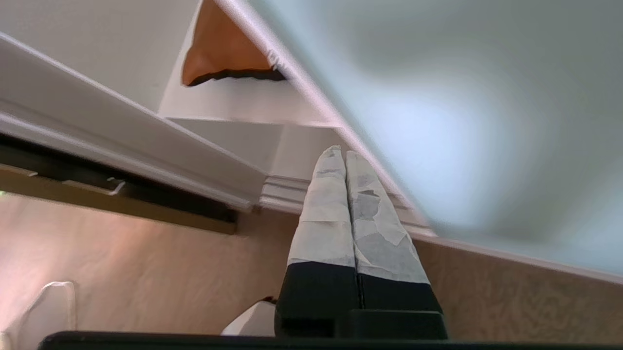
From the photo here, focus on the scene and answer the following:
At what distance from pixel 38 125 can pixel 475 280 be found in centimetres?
99.3

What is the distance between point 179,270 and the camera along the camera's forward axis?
132.4 cm

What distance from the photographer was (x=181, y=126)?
2.422 feet

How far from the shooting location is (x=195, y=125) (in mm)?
769

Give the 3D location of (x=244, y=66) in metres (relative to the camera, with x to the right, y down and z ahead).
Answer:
(-0.113, -0.180, 0.505)

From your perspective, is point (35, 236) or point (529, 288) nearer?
point (529, 288)

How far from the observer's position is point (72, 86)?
55.3 centimetres

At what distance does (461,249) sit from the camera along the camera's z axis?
2.738 feet

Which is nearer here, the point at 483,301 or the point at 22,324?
the point at 483,301

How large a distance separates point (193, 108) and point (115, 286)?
1334 mm

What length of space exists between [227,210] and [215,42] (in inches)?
31.83

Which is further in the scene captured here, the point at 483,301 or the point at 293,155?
the point at 293,155

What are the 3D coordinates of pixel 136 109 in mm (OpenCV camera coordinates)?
(-377, -144, 659)

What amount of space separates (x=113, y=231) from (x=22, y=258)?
963mm

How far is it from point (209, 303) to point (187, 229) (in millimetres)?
344

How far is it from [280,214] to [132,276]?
0.886 meters

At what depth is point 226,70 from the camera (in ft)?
1.742

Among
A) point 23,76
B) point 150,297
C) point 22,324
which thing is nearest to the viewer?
point 23,76

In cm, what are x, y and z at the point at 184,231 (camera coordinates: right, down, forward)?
(-57.3, 23.8, 137.6)

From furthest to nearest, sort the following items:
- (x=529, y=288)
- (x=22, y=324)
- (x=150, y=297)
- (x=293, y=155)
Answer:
1. (x=22, y=324)
2. (x=150, y=297)
3. (x=293, y=155)
4. (x=529, y=288)

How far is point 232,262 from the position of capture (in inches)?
46.73

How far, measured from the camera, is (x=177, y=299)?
4.208 ft

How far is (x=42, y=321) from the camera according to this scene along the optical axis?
1.736 metres
